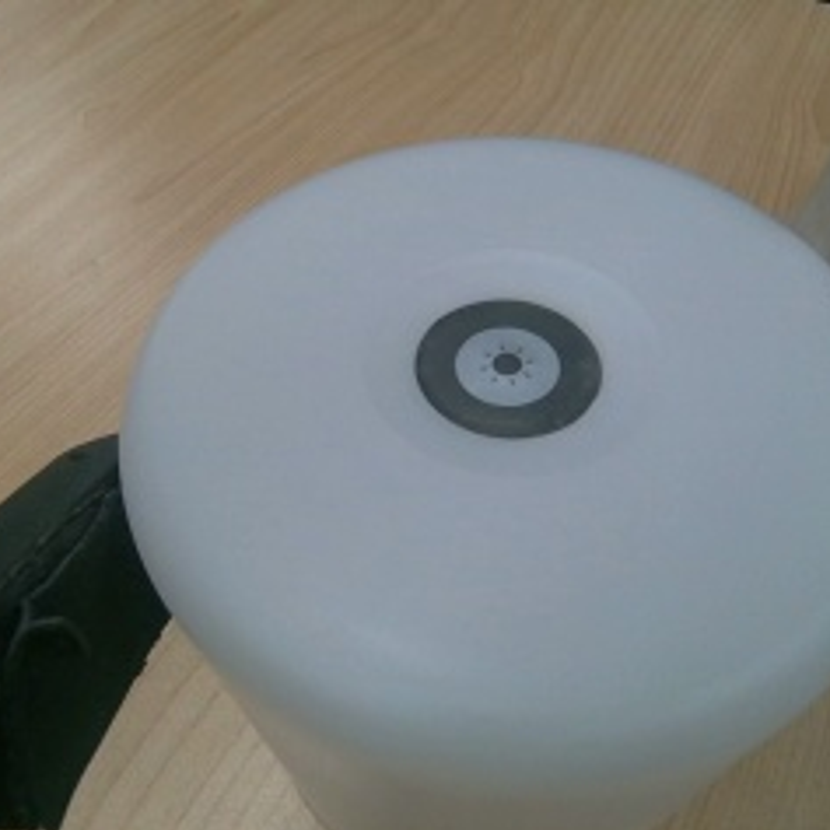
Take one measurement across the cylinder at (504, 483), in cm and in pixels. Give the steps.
Physical size ≈ 6.8 cm
Edges: (226, 684), (817, 259)
Apparent size = sqrt((817 - 226)^2 + (684 - 259)^2) = 728 px
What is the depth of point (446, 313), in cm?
7.3
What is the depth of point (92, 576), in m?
0.074
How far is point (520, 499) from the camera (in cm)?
6.1
